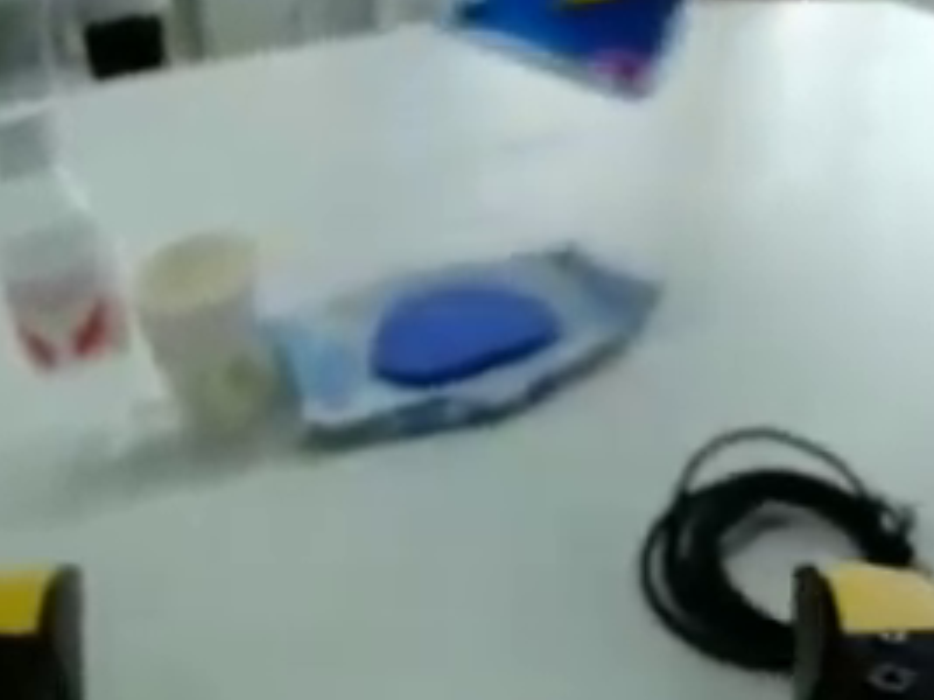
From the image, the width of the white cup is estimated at 5.0 cm.
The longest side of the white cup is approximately 10.1 cm.
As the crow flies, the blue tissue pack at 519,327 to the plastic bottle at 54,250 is 25.2 cm.
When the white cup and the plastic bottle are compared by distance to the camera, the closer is the plastic bottle.
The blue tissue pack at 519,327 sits 41.9 cm from the camera.
